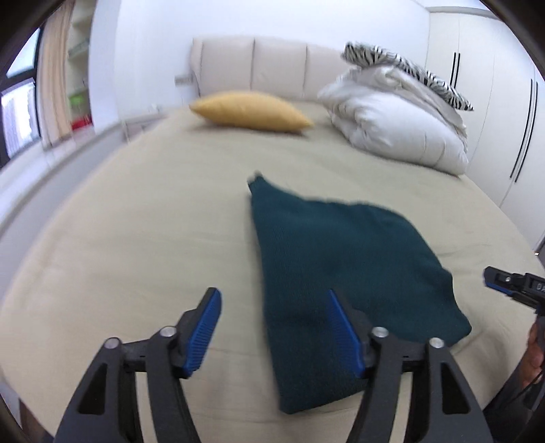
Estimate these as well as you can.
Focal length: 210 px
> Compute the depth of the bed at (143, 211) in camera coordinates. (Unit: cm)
About 27.4 cm.
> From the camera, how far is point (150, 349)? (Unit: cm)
Looks like 6.2 cm.
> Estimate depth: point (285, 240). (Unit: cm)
25.2 cm or so.
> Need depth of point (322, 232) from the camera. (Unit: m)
0.270 m, roughly.
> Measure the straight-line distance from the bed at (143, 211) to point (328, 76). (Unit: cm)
Around 173.6 cm, point to point.
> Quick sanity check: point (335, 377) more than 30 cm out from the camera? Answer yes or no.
no
